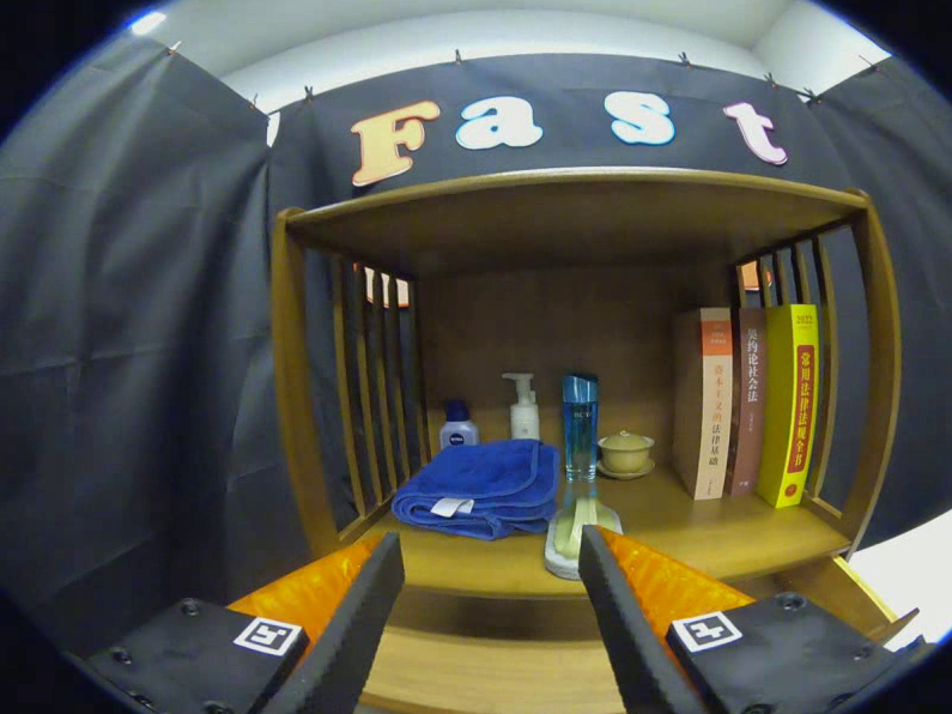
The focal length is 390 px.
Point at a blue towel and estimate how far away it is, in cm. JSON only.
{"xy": [501, 473], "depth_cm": 45.3}
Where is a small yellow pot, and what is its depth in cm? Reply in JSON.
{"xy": [623, 447], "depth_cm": 54.7}
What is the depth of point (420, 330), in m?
0.670
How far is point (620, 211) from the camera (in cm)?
35.1
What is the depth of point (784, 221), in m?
0.309
